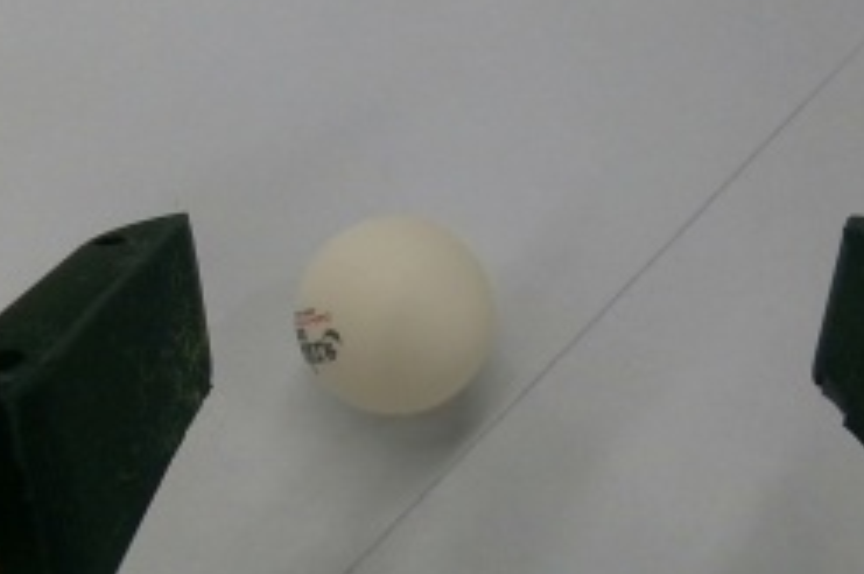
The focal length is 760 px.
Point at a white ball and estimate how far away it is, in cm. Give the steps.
Position in the image: (397, 309)
Edges: (352, 228), (439, 404)
Size in pixels = √((439 − 352)² + (404 − 228)²) = 196 px
Actual size ≈ 3.8 cm
Distance = focal length × actual size / size in pixels = 760 × 3.8 / 196 = 14.7 cm
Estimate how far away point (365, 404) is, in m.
0.147
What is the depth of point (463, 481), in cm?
15.8
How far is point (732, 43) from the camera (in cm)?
22.6
